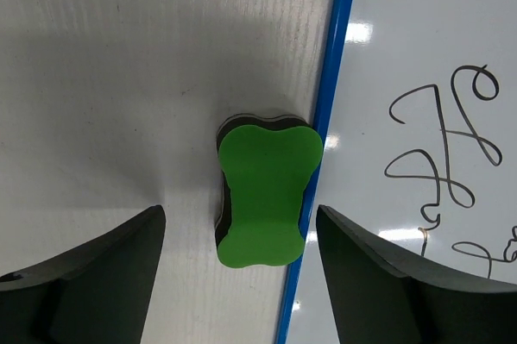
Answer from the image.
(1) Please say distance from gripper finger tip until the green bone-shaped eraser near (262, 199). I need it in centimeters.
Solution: 1.5 cm in a straight line.
